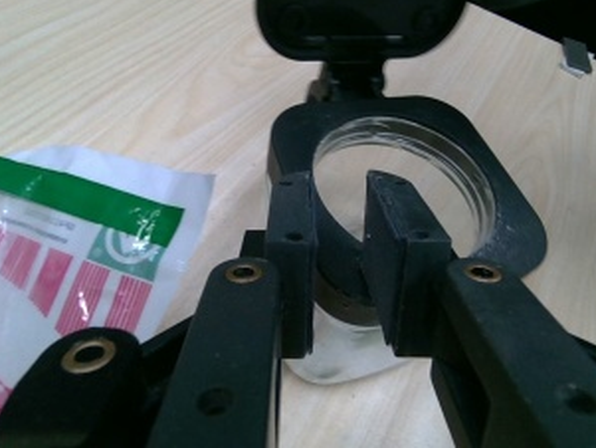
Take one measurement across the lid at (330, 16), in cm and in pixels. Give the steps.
True span ≈ 6.8 cm
Opposite edges: (258, 16), (458, 16)
Apparent span = 458 − 258 = 200 px
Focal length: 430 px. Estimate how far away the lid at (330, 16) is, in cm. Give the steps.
Depth = focal length × true span / apparent span = 430 × 6.8 / 200 = 14.6 cm
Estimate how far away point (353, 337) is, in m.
0.123
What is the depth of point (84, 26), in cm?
27.8
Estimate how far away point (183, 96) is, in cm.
25.7
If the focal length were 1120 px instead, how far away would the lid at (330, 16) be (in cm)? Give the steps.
Depth = focal length × true span / apparent span = 1120 × 6.8 / 200 = 38.1 cm
